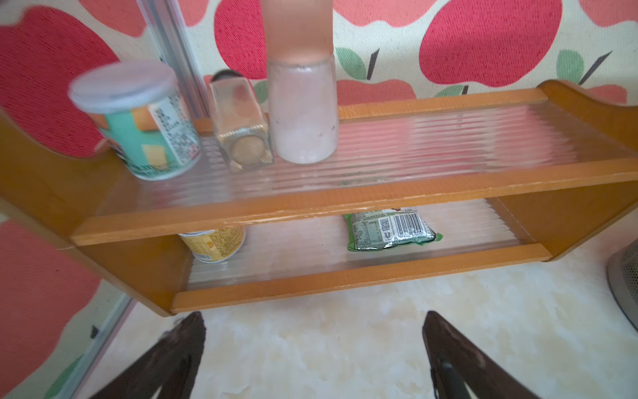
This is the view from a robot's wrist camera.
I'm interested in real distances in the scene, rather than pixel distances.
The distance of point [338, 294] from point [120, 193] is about ten inches.
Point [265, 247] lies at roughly twelve inches from the camera.
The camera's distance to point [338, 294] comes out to eleven inches.
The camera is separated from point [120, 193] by seven inches.
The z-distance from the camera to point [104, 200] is seven inches.
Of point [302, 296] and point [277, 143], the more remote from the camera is point [302, 296].
